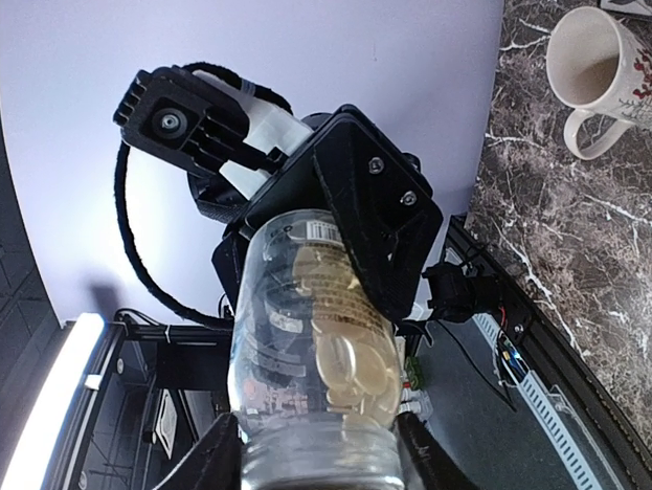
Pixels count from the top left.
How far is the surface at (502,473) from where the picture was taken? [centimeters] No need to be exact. About 48 cm.
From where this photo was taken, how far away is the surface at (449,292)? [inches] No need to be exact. Its depth is about 20 in.
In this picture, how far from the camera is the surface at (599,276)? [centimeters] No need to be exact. 35 cm, roughly.
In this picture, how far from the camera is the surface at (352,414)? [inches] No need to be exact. 3 in, roughly.
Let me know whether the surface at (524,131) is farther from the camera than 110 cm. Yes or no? No.
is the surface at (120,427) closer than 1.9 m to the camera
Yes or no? No.
